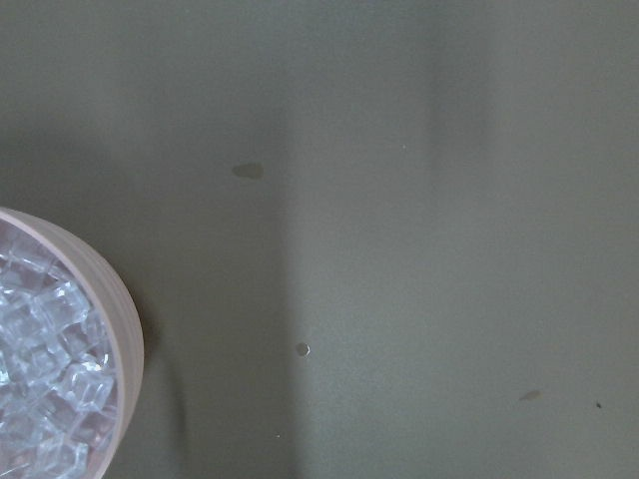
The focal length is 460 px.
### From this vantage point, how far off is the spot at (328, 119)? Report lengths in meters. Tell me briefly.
Close to 0.32m.

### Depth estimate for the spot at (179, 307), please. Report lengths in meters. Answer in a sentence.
That's 0.34m.

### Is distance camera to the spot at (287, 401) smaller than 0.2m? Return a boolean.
false

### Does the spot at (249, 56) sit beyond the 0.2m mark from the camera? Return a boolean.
true

